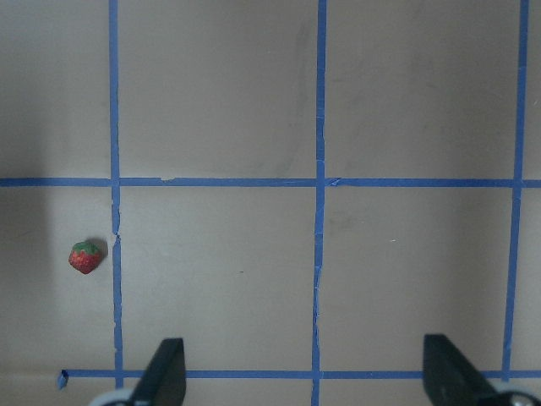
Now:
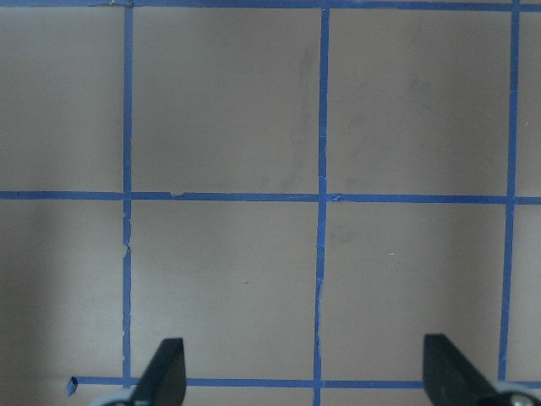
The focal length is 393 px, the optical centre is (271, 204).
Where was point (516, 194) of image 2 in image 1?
[523, 177]
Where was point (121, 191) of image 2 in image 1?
[108, 177]
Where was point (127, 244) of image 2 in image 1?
[116, 233]
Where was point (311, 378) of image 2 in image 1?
[309, 369]
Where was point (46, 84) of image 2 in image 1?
[27, 63]
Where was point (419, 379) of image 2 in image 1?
[421, 372]
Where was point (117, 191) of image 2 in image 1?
[104, 177]
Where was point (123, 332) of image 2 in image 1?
[114, 324]
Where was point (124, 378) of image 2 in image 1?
[117, 370]
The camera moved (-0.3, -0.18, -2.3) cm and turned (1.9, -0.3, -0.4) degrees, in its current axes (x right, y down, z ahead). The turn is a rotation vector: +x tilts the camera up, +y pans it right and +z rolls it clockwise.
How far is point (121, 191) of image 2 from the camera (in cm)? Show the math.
Same point in image 1: (108, 177)
Lens distortion: small
Without the rotation = (108, 177) rotated by (-1.9, 0.3, 0.4) degrees = (111, 189)
Parallax in x = 111 - 121 = -10 px
Pixels from centre = 111 - 271 = -160 px
Depth = (focal length * move right - pixels from centre * move ahead) / parallax = (393 * (-0.3) - (-160) * (-2.3)) / (-10) = (-117.9 - 368) / (-10) = -485.9 / (-10) = 48.6 cm
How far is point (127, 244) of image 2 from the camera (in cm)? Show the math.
Same point in image 1: (116, 233)
Lens distortion: small
Without the rotation = (116, 233) rotated by (-1.9, 0.3, 0.4) degrees = (118, 245)
Parallax in x = 118 - 127 = -9 px, too small to triangulate
Depth by eye ≈ 48.9 cm
